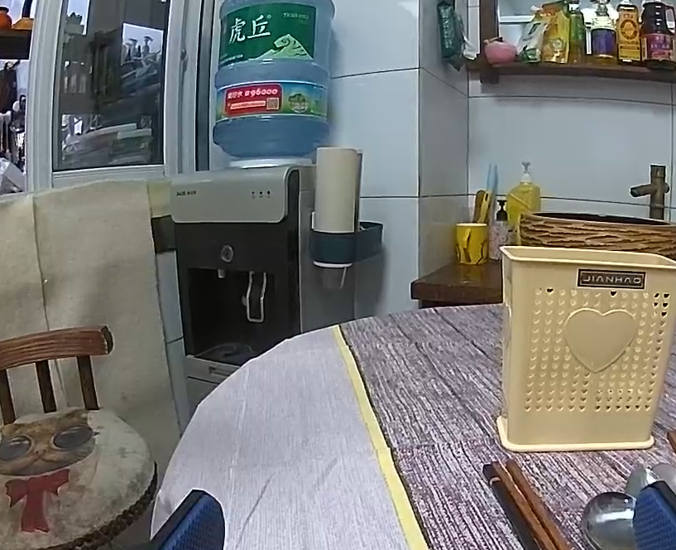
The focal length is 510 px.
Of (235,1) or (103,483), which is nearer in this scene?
(103,483)

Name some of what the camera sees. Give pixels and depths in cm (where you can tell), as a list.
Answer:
- water dispenser (244,253)
- cream perforated utensil holder (592,352): 33.5 cm
- wooden stool (50,476): 52.6 cm

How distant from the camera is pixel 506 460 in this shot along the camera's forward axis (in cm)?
34.6

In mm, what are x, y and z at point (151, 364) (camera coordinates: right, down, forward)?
(-424, 185, 1074)

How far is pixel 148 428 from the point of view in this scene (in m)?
1.058

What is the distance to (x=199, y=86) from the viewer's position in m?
1.180

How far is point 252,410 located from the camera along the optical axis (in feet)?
1.527

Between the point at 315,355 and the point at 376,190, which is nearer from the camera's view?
the point at 315,355

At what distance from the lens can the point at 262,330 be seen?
1050 millimetres

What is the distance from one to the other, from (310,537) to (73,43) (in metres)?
1.090

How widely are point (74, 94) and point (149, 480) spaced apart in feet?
2.684

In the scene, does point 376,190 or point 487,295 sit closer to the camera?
point 487,295

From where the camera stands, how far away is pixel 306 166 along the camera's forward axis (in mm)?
978

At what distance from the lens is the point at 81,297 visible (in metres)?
0.914

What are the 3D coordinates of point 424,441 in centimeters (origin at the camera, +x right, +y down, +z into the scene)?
(6.8, 13.3, 38.9)

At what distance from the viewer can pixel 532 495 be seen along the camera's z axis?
0.972ft

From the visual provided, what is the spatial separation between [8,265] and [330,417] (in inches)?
27.05

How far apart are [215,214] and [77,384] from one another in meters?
0.430
